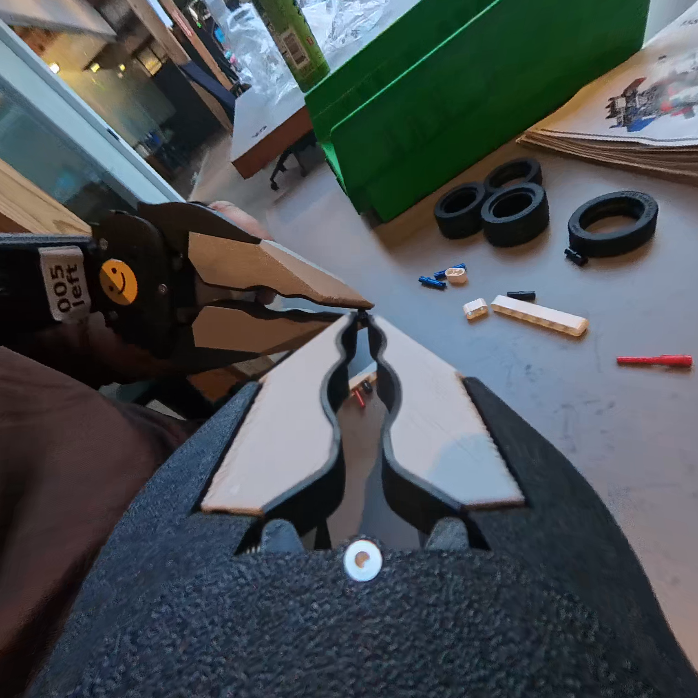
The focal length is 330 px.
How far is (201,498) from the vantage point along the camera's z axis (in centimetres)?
6.6

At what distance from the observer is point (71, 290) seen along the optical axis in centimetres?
18.2

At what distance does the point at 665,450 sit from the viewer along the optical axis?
127mm

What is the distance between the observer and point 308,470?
0.231ft

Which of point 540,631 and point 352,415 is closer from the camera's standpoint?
point 540,631

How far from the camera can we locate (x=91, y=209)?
12.260 ft

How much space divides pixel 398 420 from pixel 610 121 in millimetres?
292

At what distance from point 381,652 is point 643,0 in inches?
17.42

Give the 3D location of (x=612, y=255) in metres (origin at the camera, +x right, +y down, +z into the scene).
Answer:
(0.155, -0.055, 0.185)

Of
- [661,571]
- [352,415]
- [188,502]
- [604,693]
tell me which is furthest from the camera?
[352,415]

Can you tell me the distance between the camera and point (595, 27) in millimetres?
255

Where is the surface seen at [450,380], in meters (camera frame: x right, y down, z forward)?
(0.030, 0.009, 0.095)

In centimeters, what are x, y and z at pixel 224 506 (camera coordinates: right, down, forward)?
(-2.4, 3.0, 6.4)

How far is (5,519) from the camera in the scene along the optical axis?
0.714 ft

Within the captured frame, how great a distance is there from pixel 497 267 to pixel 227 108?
3207mm

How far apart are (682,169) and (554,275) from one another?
9.1 centimetres

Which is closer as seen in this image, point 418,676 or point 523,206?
point 418,676

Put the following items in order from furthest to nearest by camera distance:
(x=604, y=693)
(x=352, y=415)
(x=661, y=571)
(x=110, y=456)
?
1. (x=110, y=456)
2. (x=352, y=415)
3. (x=661, y=571)
4. (x=604, y=693)

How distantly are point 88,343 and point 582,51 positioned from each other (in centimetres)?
50.5

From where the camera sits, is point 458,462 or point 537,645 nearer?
point 537,645

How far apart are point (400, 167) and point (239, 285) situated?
0.212m

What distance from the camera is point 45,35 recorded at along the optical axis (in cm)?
433.2

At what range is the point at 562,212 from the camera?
0.225 m
